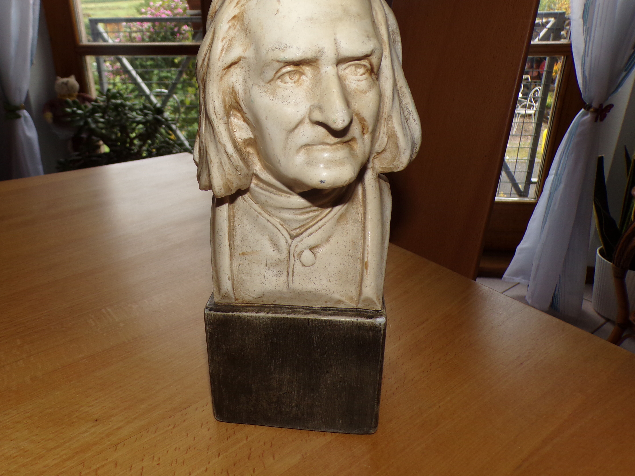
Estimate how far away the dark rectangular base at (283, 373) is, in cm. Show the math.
Edges: (208, 365), (383, 365)
Real size ≈ 13.4 cm
Apparent size = 383 - 208 = 175 px
Focal length ≈ 510 px
Distance from the camera = focal length · real size / apparent size = 510 · 13.4 / 175 = 39.1 cm
